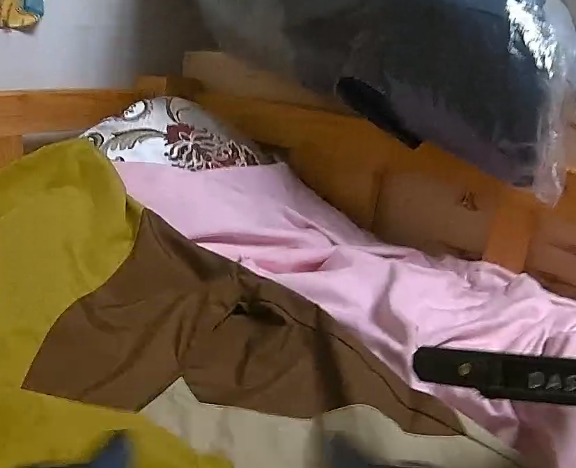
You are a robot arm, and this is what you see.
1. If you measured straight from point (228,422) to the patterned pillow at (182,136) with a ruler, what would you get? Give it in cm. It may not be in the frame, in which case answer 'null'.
Around 35.9 centimeters.
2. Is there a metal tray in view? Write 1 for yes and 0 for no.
0
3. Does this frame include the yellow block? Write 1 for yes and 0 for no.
0
